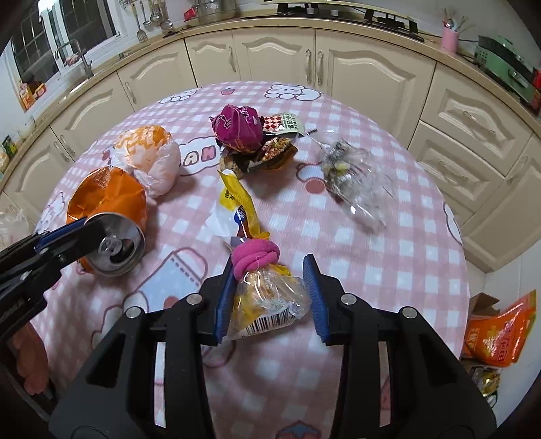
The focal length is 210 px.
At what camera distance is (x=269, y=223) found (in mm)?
149

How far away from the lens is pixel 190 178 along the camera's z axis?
7.19 inches

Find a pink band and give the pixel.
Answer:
[255,258]

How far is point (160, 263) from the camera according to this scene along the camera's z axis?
0.136 m

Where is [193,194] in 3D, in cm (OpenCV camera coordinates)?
(-6.7, -1.1, 17.1)

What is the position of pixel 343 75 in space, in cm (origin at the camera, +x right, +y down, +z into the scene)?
(24.5, -45.4, 58.0)

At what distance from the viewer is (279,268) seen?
9.9 cm

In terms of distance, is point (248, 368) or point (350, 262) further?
point (350, 262)

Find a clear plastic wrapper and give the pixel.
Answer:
(355,182)

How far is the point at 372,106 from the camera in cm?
60.5

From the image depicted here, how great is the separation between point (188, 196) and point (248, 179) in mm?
55

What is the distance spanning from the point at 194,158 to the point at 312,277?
0.165 meters

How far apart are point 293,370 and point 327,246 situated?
8.3cm

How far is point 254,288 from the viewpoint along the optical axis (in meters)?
0.091

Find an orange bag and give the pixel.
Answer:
(500, 334)

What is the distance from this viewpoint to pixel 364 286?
0.116 meters

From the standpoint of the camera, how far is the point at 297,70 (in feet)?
2.205

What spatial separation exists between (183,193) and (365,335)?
0.557 feet

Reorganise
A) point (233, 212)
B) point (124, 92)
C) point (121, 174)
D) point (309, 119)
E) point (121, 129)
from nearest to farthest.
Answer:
point (233, 212) < point (121, 174) < point (309, 119) < point (121, 129) < point (124, 92)

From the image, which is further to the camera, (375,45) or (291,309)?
(375,45)
